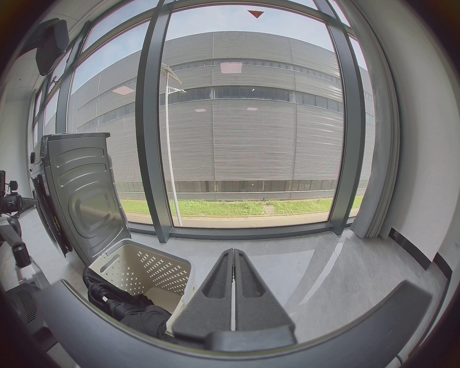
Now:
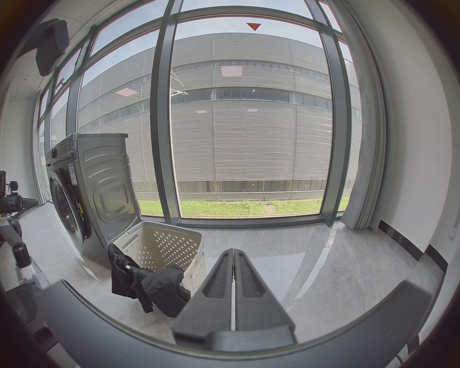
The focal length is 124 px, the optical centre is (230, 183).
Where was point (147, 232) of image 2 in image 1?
[130, 252]
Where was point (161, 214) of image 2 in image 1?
[151, 221]
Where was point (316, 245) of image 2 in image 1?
[325, 259]
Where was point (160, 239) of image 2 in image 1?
[145, 260]
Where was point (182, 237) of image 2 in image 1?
[168, 262]
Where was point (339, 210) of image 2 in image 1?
[350, 217]
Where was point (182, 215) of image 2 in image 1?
[175, 224]
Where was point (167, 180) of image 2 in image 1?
[156, 185]
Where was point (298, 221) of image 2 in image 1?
[305, 231]
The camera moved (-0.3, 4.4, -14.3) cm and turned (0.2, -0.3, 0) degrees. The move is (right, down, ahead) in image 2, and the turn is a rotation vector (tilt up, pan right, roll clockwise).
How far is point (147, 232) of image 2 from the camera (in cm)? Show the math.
Same point in image 1: (130, 252)
Lens distortion: too large to triangulate
Depth by eye ≈ 55.4 cm
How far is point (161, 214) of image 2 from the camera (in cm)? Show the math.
Same point in image 1: (151, 221)
Lens distortion: too large to triangulate
Depth by eye ≈ 112.2 cm
